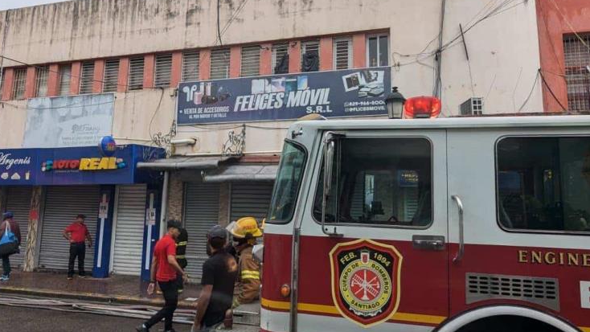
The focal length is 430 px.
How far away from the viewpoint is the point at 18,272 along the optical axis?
12.8 metres

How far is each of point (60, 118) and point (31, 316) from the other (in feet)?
21.8

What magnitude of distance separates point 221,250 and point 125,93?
936 cm

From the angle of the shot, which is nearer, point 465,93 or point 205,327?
point 205,327

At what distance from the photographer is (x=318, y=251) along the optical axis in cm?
330

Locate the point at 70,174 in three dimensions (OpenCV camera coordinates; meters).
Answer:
(-5.92, 0.23, 11.64)

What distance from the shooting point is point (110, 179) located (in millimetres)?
11151

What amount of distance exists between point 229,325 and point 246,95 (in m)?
8.06

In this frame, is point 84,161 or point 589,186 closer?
point 589,186

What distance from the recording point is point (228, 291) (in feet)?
14.5

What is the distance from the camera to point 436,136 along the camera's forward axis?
326 cm

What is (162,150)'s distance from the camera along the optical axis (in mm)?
11642

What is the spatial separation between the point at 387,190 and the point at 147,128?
33.0 ft

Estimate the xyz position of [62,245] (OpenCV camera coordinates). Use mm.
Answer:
(-6798, 2320, 12978)

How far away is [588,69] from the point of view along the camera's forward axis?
32.6 feet

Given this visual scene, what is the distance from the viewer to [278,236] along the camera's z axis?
339 cm

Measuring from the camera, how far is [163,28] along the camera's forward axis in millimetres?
12292

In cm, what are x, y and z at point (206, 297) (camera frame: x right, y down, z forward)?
(-84, 126, 422)

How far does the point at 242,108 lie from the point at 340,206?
27.2 feet

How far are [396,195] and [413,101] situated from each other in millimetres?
1260

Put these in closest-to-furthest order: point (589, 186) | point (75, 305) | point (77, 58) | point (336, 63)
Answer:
point (589, 186) < point (75, 305) < point (336, 63) < point (77, 58)

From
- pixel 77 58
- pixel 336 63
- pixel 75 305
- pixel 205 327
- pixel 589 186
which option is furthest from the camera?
pixel 77 58

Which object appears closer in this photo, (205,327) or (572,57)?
(205,327)
